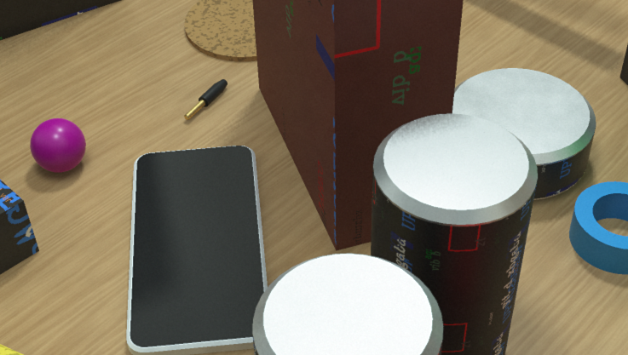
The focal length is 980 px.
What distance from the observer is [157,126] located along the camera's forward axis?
606 mm

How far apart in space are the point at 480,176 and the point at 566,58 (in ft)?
0.952

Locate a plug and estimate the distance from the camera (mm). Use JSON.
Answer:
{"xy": [207, 98], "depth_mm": 615}

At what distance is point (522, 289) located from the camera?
50.4 cm

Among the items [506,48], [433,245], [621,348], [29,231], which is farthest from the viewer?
[506,48]

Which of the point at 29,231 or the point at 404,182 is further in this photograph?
the point at 29,231

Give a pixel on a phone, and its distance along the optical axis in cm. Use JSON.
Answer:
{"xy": [194, 252], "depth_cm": 51.7}

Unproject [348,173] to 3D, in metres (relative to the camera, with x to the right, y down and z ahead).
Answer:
(0.017, -0.002, 0.490)

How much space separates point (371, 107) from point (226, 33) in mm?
232

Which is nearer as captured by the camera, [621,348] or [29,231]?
[621,348]

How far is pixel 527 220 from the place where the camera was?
0.398m

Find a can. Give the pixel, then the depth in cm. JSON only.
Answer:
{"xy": [458, 230], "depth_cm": 37.7}

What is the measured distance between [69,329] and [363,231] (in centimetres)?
15.9

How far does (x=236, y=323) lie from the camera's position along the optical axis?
481 mm

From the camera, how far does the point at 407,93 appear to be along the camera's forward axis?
468 millimetres

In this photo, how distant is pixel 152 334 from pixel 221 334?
34 millimetres

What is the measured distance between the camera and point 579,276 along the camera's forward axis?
510 millimetres

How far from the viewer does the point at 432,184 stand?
386mm

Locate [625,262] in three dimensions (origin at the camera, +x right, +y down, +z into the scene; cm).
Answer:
(15.9, 4.4, 50.4)

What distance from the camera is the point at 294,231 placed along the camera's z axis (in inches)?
21.19
